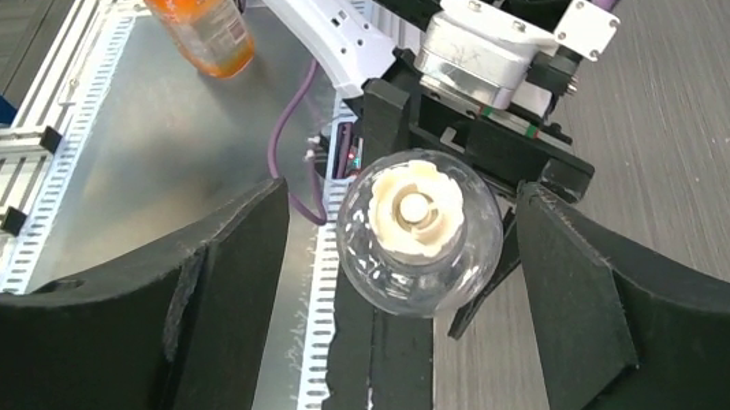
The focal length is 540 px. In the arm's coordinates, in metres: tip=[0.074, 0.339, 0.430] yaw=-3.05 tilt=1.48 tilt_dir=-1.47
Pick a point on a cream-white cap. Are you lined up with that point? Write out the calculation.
Cream-white cap: pixel (414, 212)
Spot straight below the gripper: (454, 403)
Error right in the picture ≈ 0.002 m
Error up in the picture ≈ 0.007 m
Picture right, in the arm's axes = (cos(yaw), sin(yaw)) = (cos(-3.05), sin(-3.05)) = (-0.996, -0.091)
Picture up, in the arm's axes = (-sin(yaw), cos(yaw)) = (0.091, -0.996)
Move = error right × picture right + error up × picture up = 0.002 × (-0.996, -0.091) + 0.007 × (0.091, -0.996) = (-0.001, -0.007) m
Target = tip + move = (0.074, 0.339) + (-0.001, -0.007) = (0.073, 0.332) m
Distance to move = √((-0.001)² + (-0.007)²) = 0.007 m
Lined up (within 0.02 m)? 0.007 < 0.02, so yes
